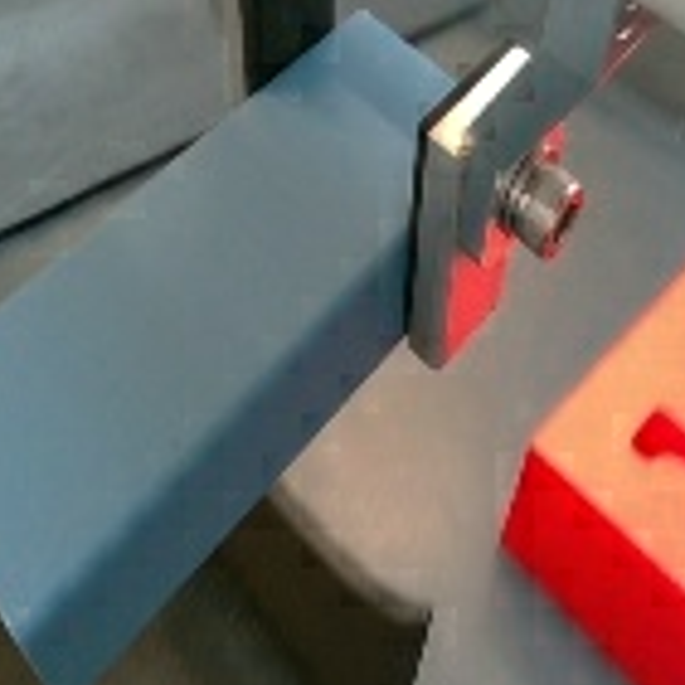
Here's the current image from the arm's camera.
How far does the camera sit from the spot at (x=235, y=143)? That's 0.139 m.
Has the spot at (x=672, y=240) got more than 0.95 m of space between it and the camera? No
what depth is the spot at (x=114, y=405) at It's 0.114 m away.
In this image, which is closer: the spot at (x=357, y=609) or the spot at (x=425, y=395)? It's the spot at (x=357, y=609).
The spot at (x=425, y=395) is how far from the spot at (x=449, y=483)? Roughly 0.041 m in a straight line.
